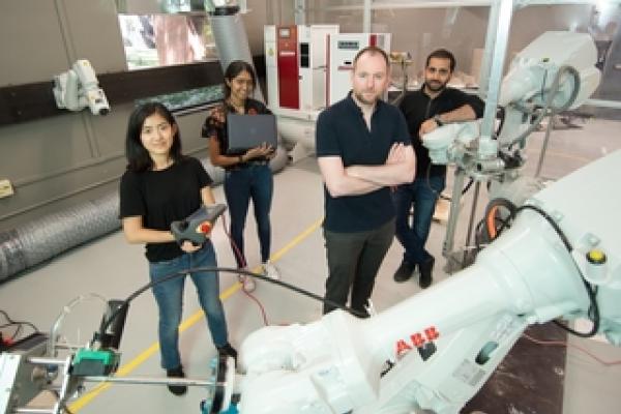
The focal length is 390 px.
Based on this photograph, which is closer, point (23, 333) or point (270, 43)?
point (23, 333)

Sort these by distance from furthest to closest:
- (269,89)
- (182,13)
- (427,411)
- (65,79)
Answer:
(269,89) → (182,13) → (65,79) → (427,411)

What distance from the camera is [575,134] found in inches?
201

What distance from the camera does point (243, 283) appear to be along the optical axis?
106 inches

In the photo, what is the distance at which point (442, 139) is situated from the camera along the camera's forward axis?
2.11m

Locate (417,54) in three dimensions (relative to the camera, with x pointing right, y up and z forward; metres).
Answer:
(1.43, 2.03, 5.21)

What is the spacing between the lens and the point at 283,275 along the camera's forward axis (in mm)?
2861

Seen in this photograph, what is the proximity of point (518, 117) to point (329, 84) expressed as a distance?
7.93ft

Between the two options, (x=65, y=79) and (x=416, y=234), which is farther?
(x=65, y=79)

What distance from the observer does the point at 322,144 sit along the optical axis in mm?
1554

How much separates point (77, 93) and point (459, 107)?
2.93m

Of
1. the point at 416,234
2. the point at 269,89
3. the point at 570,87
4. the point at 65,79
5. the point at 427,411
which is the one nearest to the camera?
the point at 427,411

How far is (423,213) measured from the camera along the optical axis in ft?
8.20

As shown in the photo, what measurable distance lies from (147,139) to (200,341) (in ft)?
4.25

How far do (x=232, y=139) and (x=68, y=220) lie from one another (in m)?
1.74

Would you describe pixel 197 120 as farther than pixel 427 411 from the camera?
Yes

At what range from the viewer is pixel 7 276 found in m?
2.77

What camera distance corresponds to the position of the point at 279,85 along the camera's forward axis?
4.75 meters

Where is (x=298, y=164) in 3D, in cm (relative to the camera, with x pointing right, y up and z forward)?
(-15, 56, 506)

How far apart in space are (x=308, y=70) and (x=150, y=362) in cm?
337

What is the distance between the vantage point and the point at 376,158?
163 cm

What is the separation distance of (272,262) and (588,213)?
98.9 inches

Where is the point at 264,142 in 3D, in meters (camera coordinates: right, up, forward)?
(-0.28, 0.39, 2.36)
